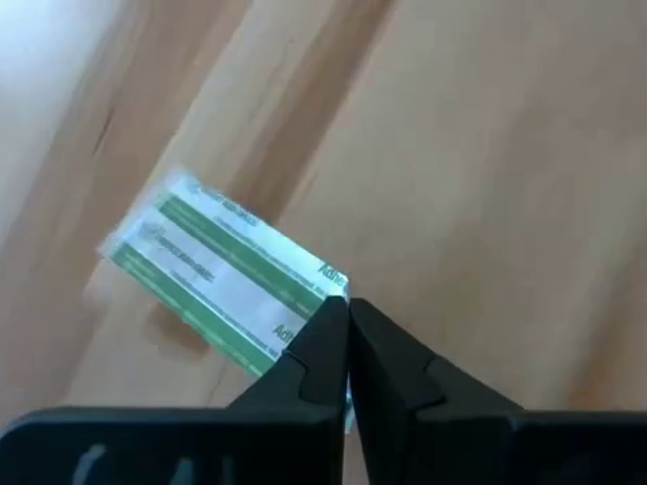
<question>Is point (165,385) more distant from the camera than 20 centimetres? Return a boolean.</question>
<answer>False</answer>
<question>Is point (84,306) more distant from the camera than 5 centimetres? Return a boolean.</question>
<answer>True</answer>
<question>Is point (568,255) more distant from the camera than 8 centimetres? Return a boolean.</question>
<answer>True</answer>
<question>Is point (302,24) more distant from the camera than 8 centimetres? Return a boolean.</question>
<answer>True</answer>
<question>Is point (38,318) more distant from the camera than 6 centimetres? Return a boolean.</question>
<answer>True</answer>
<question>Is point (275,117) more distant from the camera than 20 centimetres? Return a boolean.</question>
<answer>False</answer>
